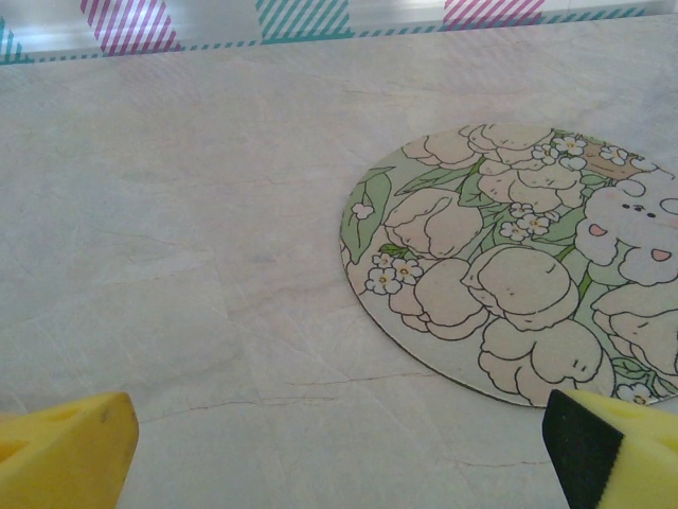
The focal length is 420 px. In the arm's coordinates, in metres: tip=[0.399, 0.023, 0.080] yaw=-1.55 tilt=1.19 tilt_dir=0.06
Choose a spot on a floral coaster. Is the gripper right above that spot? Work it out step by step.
Floral coaster: at (509, 280)
Going straight down, the gripper lands at: (358, 487)
Gap right in the image ≈ 0.072 m
Gap up in the image ≈ 0.082 m
Image right, in the arm's axes = (cos(yaw), sin(yaw)) = (cos(-1.55), sin(-1.55)) = (0.021, -1.000)
Image up, in the arm's axes = (-sin(yaw), cos(yaw)) = (1.000, 0.021)
Move = gap right × image right + gap up × image up = 0.072 × (0.021, -1.000) + 0.082 × (1.000, 0.021) = (0.084, -0.070) m
Target = tip + move = (0.399, 0.023) + (0.084, -0.070) = (0.483, -0.047) m
Length of the move = √(0.084² + (-0.070)²) = 0.109 m
Lined up (within 0.02 m)? 0.109 ≥ 0.02, so no
